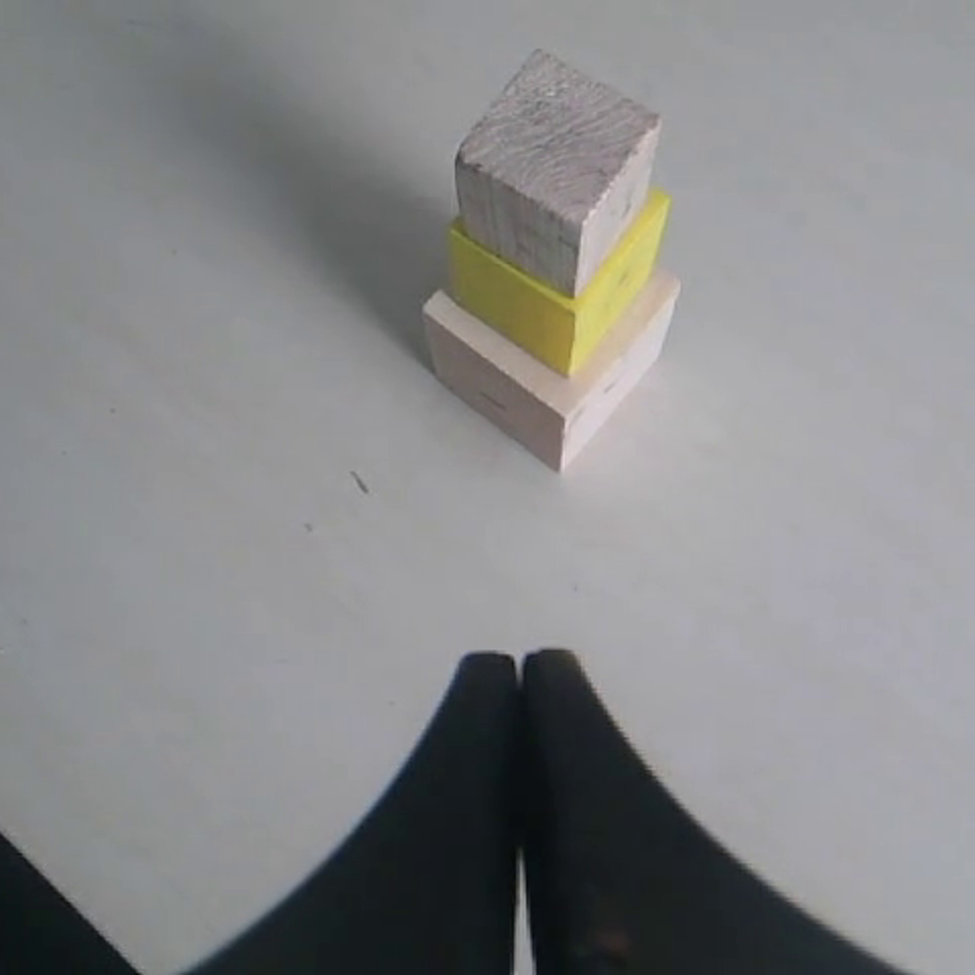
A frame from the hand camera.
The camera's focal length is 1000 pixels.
[request] For reaching the wood cube located at x=557, y=161, does the yellow cube located at x=557, y=326 go up or down in the picture?
[reply] up
[request] Is a gripper opening of 10cm wide enough to fit around the wood cube located at x=557, y=161? (Y/N)
[reply] Y
